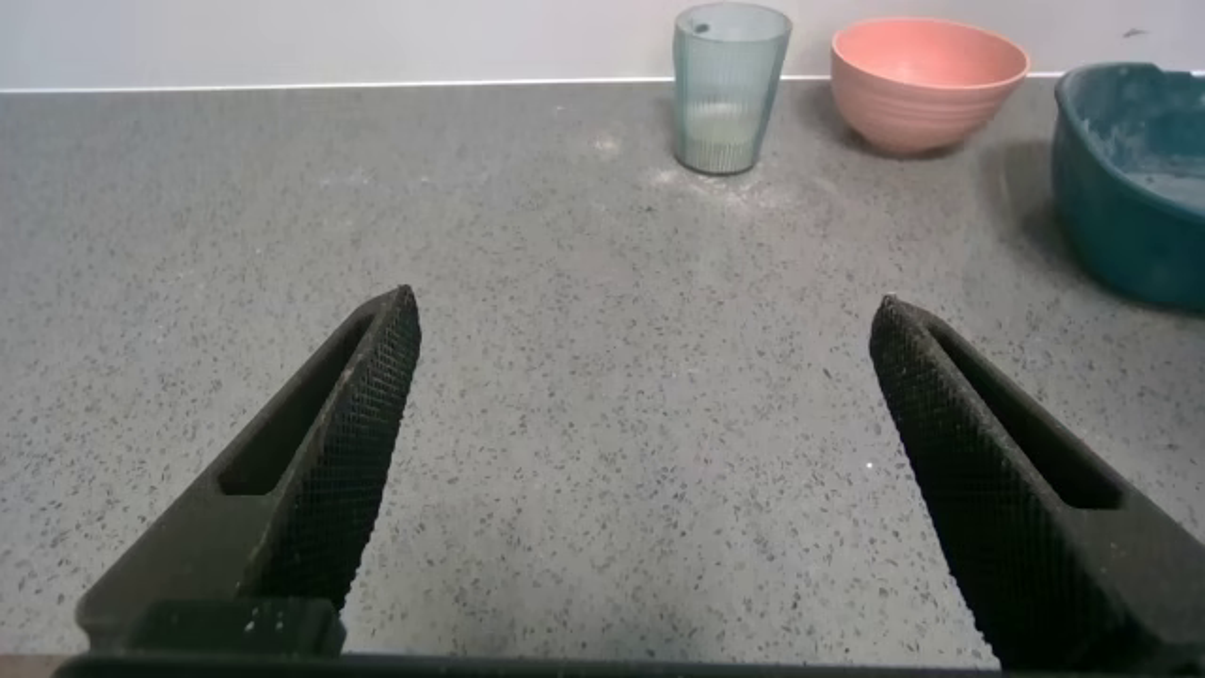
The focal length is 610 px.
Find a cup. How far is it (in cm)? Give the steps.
Location: (731, 85)
Edges: (675, 78), (775, 98)
Apparent span = sqrt((775 - 675)**2 + (98 - 78)**2) = 102 px
True span ~ 7.6 cm
Depth = focal length * true span / apparent span = 610 * 7.6 / 102 = 45.5 cm
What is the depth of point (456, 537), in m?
0.279
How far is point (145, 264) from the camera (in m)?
0.435
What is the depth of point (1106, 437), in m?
0.307
